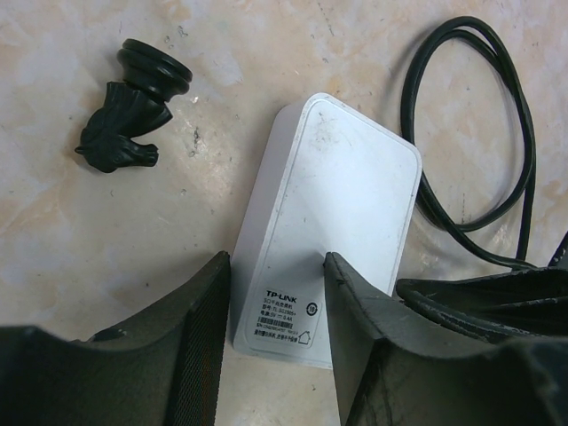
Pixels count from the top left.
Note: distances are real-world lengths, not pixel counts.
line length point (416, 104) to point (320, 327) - 13.2 centimetres
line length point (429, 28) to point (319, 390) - 19.9 centimetres
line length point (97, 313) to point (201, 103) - 8.4 centimetres
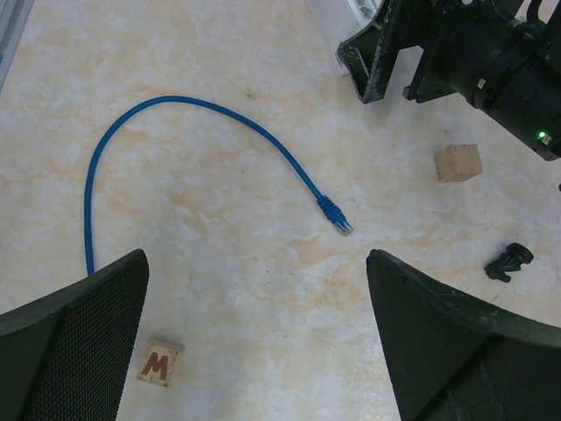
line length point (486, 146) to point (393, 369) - 37.2 centimetres
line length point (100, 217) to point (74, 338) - 28.2 centimetres
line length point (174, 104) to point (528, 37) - 29.5 centimetres
